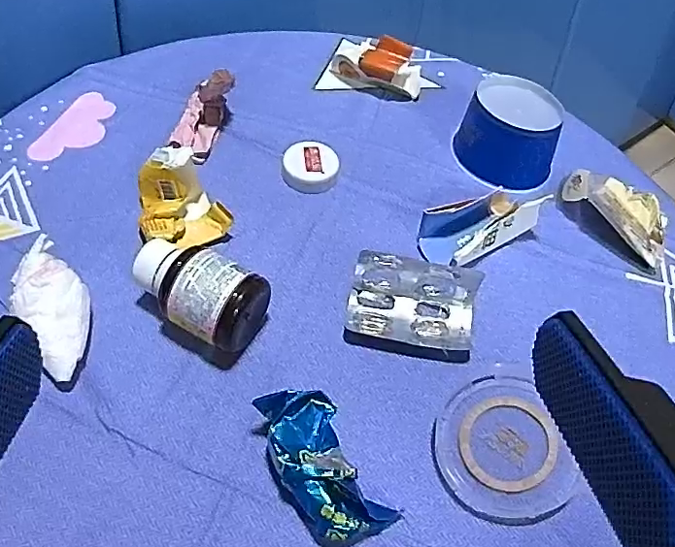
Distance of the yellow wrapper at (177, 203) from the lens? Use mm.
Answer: Looking through the camera, the yellow wrapper at (177, 203) is about 360 millimeters away.
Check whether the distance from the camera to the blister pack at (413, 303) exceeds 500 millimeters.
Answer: No.
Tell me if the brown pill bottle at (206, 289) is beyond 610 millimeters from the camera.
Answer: No.
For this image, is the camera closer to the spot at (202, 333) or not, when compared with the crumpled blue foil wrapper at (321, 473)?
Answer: No.
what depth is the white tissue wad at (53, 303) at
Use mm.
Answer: The white tissue wad at (53, 303) sits 290 millimeters from the camera.
